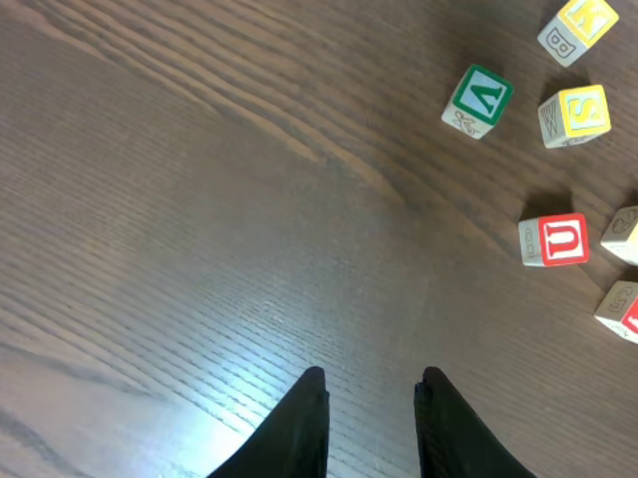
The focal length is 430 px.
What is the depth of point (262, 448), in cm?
6.1
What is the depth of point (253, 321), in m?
0.281
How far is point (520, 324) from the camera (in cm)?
29.0
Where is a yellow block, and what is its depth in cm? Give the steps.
Position in the image: (582, 101)
Edges: (580, 88), (589, 134)
Size in pixels = sqrt((589 - 580)**2 + (134 - 88)**2) = 47 px
True size ~ 2.9 cm
Depth = focal length * true size / size in pixels = 430 * 2.9 / 47 = 26.5 cm
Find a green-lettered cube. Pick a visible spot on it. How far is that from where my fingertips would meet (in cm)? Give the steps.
Where the fingertips would meet: pixel (364, 392), depth ~ 9.5 cm
Green-lettered cube: pixel (481, 94), depth ~ 26.3 cm
Ahead = object depth - fingertip depth = 26.3 - 9.5 = 16.8 cm
Right of the fingertips ~ 7.0 cm
Down from the fingertips ~ -12.2 cm
Total distance = sqrt(ahead**2 + right**2 + down**2) = sqrt(16.8**2 + 7.0**2 + (-12.2)**2) = 21.9 cm
